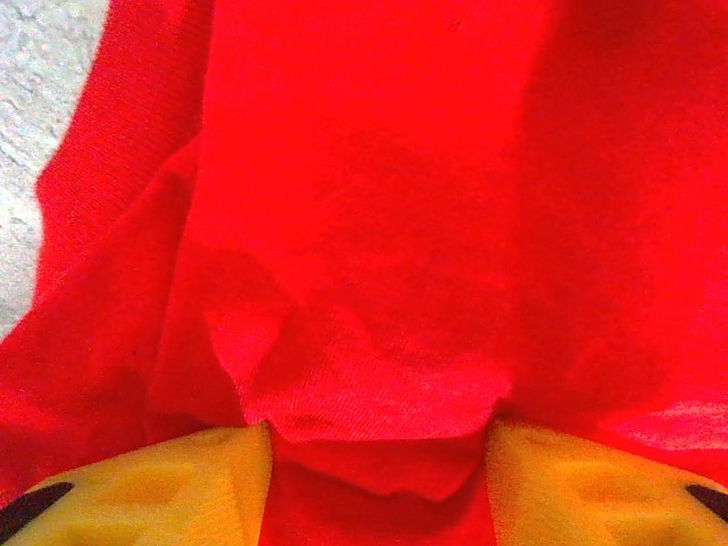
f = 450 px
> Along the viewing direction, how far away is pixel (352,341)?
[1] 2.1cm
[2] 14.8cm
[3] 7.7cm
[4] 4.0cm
[3]
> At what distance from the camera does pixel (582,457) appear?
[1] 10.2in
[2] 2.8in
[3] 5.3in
[2]
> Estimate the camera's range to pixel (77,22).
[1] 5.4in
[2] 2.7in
[2]
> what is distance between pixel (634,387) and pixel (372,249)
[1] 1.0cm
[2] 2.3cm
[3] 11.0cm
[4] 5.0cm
[4]
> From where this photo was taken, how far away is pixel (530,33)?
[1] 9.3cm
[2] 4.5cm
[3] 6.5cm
[3]
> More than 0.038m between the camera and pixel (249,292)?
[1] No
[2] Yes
[2]
